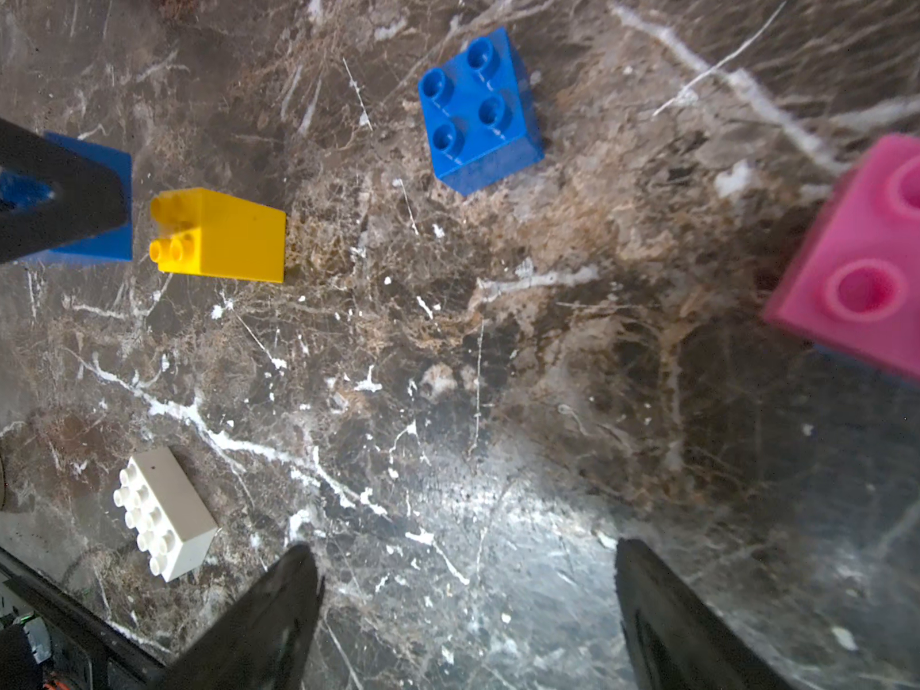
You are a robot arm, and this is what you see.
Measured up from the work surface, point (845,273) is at 4 cm.
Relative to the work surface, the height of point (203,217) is 4 cm.
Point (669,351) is 0 cm above the work surface.
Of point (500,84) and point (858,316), point (858,316) is higher.
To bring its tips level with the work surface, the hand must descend 5 cm.
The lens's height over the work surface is 13 cm.
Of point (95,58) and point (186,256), point (95,58) is lower.
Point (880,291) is 4 cm above the work surface.
